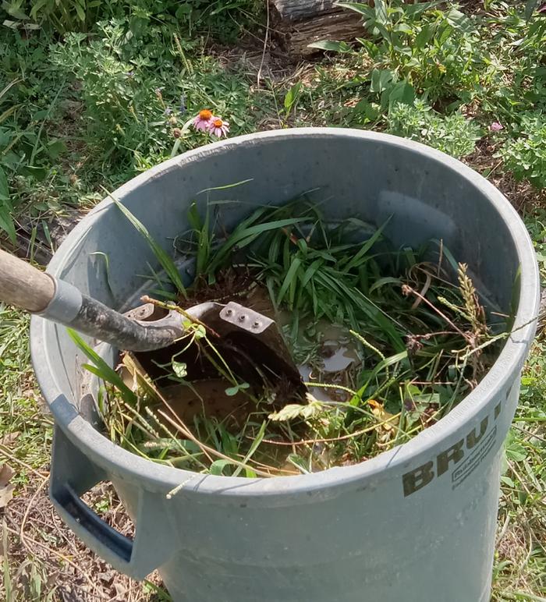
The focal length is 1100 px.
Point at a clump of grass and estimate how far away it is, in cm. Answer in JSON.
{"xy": [306, 298], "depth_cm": 151.1}
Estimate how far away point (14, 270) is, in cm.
107.2
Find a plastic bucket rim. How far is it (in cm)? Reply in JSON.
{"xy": [331, 475], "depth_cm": 101.6}
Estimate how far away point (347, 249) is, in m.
1.499
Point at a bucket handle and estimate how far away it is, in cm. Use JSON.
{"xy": [88, 522], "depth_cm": 113.0}
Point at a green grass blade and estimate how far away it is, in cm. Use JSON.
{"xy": [154, 248], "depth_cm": 138.4}
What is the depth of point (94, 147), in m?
2.128
